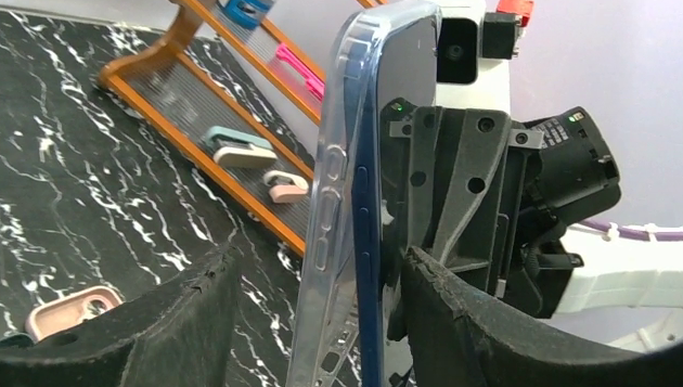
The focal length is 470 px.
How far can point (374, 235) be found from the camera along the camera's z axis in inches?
5.22

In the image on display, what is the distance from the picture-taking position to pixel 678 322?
1.470 ft

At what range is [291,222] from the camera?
65.7 centimetres

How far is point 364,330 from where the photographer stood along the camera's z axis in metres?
0.15

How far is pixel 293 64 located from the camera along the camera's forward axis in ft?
2.03

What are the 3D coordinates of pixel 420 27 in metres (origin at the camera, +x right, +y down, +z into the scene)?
(0.023, -0.049, 0.140)

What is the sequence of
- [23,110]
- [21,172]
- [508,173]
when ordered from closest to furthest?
1. [508,173]
2. [21,172]
3. [23,110]

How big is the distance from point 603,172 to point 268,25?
520mm

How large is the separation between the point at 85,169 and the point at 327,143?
0.46m

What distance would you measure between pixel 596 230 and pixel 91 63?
614 mm

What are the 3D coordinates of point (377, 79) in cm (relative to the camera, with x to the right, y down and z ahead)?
(0.9, -2.8, 11.4)

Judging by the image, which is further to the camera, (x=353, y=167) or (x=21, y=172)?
(x=21, y=172)

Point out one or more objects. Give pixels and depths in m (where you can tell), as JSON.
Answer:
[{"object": "phone", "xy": [369, 259], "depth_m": 0.135}, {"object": "clear case", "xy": [336, 205]}]

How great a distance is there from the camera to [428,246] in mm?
207

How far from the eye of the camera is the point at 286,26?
35.13 inches

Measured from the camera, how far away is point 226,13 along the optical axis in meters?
0.61

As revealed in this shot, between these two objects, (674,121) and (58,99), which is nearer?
(58,99)

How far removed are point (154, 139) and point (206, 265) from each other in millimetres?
529
